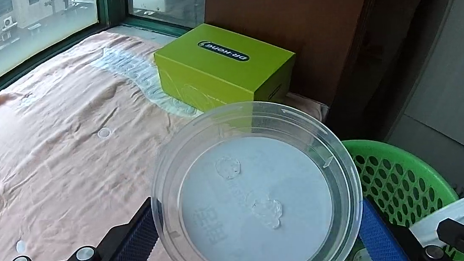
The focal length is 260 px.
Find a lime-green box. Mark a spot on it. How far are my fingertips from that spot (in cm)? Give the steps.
Where the fingertips would meet: pixel (257, 197), depth ≈ 13.1 cm
Lime-green box: pixel (210, 67), depth ≈ 38.4 cm
Forward = object depth - fingertip depth = 38.4 - 13.1 = 25.3 cm
Right of the fingertips ≈ -7.2 cm
Down from the fingertips ≈ -12.9 cm
Total distance = sqrt(forward^2 + right^2 + down^2) = sqrt(25.3^2 + (-7.2)^2 + (-12.9)^2) = 29.3 cm
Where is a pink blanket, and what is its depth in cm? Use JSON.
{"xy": [52, 165], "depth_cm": 30.8}
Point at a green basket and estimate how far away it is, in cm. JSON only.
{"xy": [397, 182], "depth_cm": 37.2}
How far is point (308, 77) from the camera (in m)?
0.482
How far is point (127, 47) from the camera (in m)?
0.604
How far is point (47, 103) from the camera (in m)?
0.408
